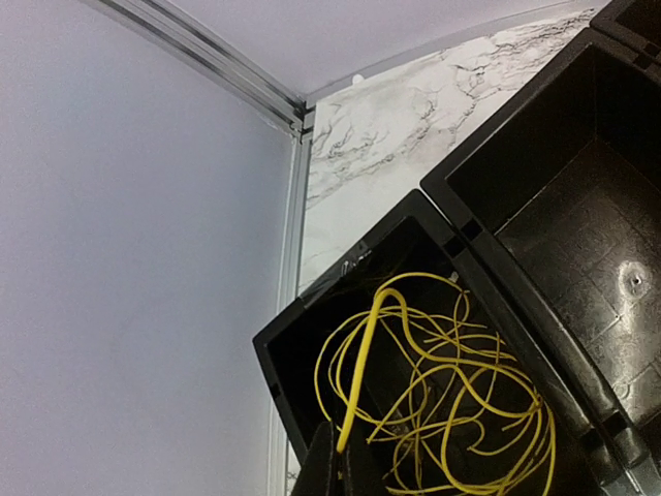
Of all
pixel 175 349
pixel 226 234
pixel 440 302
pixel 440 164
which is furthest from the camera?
pixel 226 234

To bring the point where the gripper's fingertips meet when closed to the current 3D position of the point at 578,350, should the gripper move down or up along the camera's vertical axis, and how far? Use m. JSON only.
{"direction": "up", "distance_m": 0.022}

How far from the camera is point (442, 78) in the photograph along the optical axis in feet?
0.829

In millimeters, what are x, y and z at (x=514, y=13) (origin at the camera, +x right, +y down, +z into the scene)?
(160, -217, 234)

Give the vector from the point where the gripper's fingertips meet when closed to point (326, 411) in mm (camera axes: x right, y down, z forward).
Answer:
(-6, 27, 74)

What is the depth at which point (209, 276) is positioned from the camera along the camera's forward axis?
29.5 centimetres

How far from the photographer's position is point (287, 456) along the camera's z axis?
25.5cm

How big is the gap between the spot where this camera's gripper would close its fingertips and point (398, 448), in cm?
10.3

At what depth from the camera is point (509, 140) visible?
13.8cm

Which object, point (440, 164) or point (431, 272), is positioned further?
point (431, 272)

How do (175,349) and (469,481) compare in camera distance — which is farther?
(175,349)

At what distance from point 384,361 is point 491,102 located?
196 mm

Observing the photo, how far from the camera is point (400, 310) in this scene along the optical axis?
0.627 feet

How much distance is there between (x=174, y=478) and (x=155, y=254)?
0.188m

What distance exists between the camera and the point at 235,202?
1.087 ft

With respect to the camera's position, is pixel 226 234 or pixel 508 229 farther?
pixel 226 234

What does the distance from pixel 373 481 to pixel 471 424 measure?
0.134 metres

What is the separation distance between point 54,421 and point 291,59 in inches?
15.34

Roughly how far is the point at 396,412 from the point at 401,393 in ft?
0.043

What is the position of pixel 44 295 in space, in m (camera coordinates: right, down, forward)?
(-0.201, 0.028, 0.181)

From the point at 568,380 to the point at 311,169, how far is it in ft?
0.898

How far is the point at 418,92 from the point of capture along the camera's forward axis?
264 millimetres

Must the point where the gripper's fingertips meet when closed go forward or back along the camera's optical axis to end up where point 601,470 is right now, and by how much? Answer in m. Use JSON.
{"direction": "back", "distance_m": 0.017}

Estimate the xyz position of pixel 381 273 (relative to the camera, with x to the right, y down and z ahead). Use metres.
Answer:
(0.022, 0.009, 0.172)

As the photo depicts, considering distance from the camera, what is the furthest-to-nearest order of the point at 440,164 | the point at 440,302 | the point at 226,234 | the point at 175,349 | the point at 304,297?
the point at 226,234
the point at 175,349
the point at 440,302
the point at 304,297
the point at 440,164

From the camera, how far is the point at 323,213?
0.955 ft

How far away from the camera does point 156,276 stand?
25.6 cm
